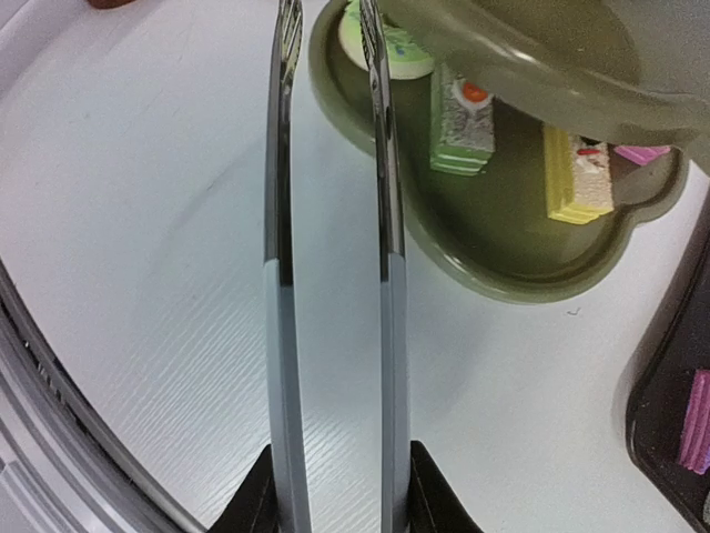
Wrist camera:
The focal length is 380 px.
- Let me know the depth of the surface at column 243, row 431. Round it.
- 19 cm
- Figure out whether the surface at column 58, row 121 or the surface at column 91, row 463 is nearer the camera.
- the surface at column 91, row 463
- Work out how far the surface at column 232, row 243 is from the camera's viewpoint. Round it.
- 21 cm
